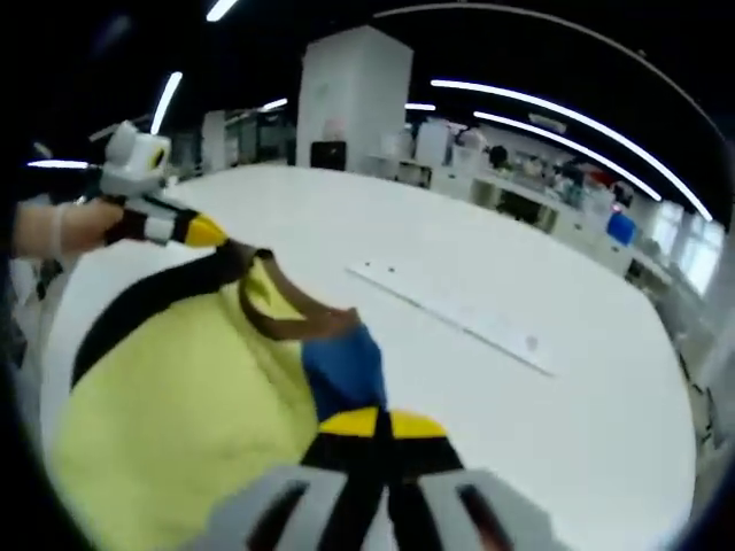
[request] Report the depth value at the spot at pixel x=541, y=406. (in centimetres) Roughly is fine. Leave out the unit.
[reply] 16
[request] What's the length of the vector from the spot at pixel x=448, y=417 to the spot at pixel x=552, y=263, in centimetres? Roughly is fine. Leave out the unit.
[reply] 46
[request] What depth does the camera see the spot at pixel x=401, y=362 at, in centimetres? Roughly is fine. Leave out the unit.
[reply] 20
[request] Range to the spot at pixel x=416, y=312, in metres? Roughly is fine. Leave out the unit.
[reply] 0.26
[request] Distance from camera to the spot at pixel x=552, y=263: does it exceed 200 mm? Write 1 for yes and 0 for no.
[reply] 1
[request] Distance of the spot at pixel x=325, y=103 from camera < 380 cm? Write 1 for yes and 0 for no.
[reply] 1
